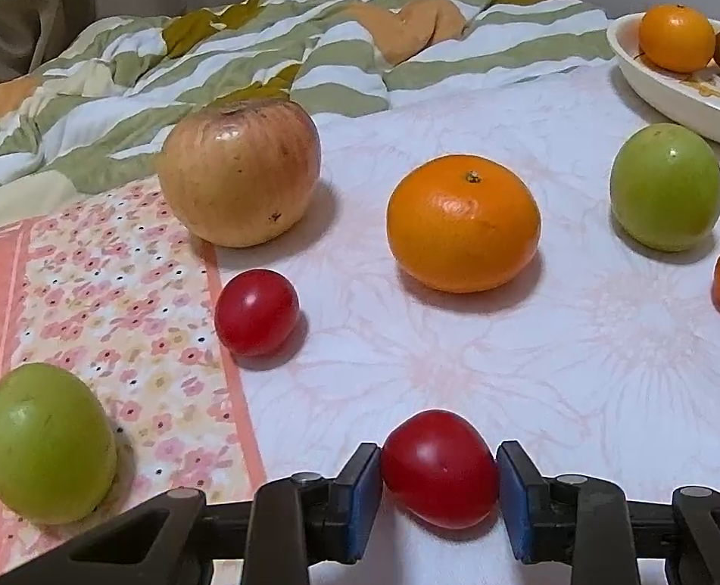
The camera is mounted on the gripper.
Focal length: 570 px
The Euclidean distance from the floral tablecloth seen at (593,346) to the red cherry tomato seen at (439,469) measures 90 millimetres.
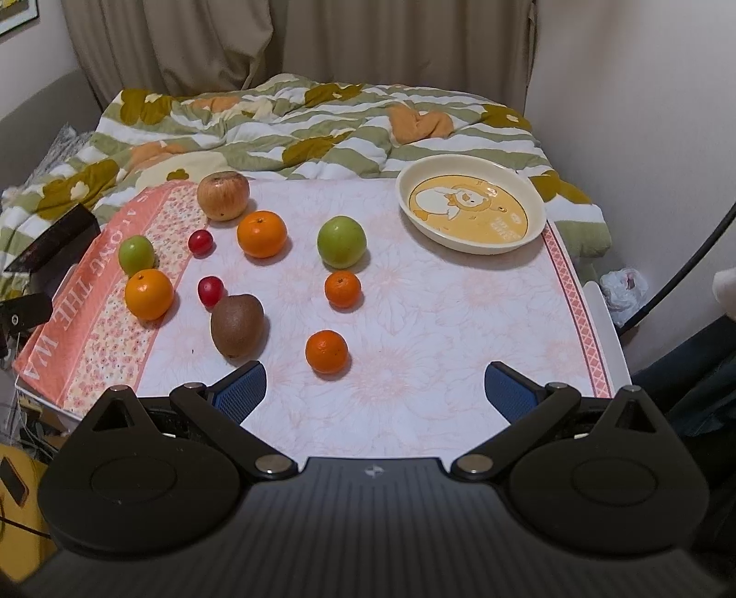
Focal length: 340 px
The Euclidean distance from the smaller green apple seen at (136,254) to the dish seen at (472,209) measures 431 millimetres.
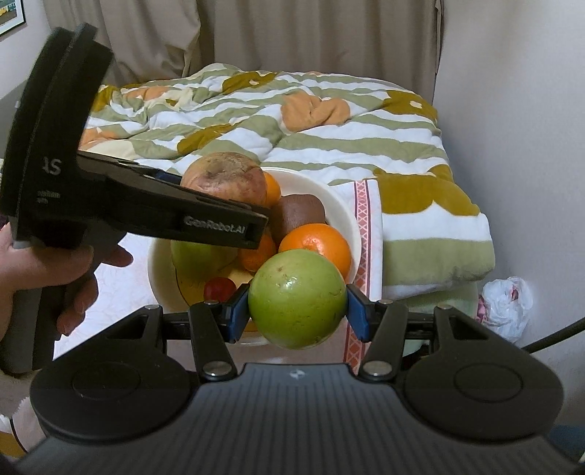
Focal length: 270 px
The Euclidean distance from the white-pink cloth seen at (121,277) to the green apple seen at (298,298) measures 246 millimetres.
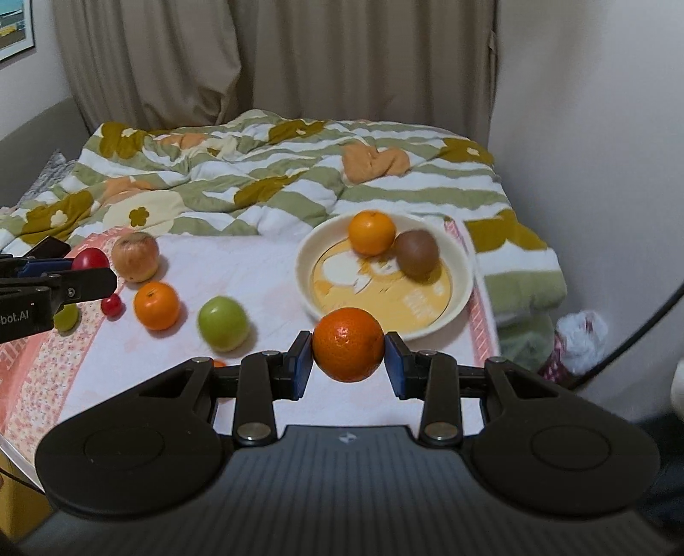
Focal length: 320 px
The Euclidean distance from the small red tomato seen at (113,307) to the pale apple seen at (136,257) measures 72 millimetres.
